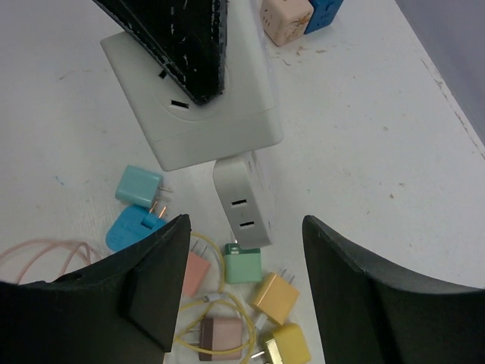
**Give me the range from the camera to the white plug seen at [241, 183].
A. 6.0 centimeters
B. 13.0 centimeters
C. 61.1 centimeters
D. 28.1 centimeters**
B

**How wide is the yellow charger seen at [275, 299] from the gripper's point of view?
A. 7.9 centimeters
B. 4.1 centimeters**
B

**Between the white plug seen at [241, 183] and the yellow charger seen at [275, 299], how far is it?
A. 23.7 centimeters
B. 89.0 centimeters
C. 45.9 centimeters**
A

